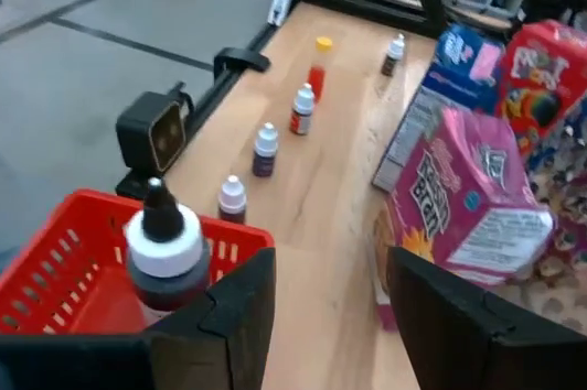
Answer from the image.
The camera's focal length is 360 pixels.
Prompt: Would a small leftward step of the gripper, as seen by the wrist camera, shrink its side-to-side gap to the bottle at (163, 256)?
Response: yes

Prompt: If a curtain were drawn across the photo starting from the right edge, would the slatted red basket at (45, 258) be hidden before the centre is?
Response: no

